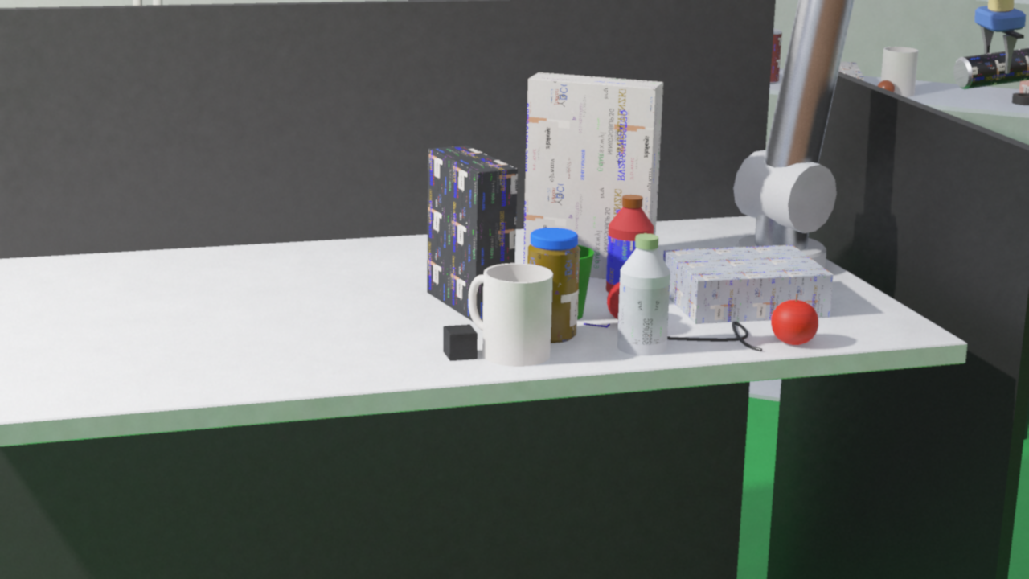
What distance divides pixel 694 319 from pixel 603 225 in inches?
9.69

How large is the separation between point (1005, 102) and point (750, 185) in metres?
1.552

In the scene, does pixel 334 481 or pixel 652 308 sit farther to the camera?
pixel 334 481

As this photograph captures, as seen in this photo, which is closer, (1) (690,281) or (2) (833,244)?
(1) (690,281)

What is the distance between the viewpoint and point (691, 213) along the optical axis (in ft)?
9.936

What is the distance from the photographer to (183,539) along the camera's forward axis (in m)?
2.926

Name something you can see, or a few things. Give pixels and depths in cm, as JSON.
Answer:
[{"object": "bottle", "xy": [644, 300], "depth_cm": 233.7}]

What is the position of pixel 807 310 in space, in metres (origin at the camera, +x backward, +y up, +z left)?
(-2.393, -0.028, -0.387)

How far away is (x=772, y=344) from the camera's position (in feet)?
7.929

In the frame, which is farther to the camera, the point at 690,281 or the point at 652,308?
the point at 690,281

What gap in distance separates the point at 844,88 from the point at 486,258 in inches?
30.54

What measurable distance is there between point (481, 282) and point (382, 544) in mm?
824

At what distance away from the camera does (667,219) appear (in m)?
3.018

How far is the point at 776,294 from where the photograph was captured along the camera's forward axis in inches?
98.69

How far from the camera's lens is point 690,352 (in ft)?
7.798

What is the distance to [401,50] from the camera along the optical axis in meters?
2.799

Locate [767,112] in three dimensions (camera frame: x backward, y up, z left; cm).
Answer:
(-301.6, 29.5, -42.1)

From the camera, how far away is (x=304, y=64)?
2760mm
